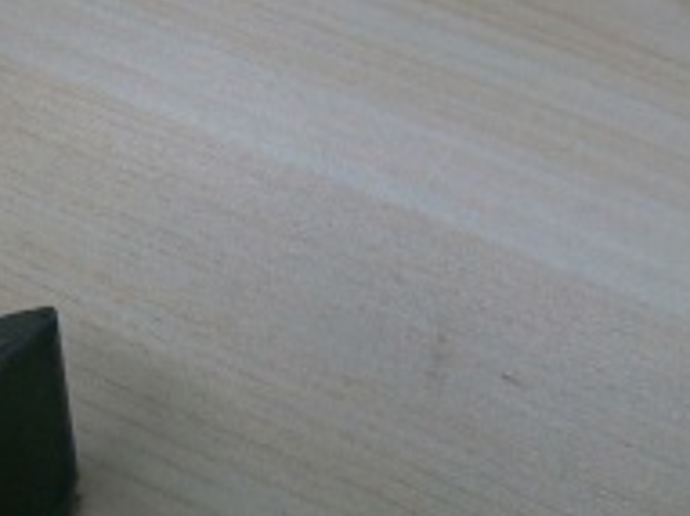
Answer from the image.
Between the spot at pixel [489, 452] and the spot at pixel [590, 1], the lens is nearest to the spot at pixel [489, 452].
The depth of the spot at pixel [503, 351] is 0.105 m.
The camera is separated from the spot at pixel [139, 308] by 0.110 m.
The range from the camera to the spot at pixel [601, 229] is 0.113 m.
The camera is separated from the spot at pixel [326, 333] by 0.107 m.
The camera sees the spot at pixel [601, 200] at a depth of 0.115 m.
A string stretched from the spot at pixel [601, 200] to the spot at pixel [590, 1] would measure 0.040 m.
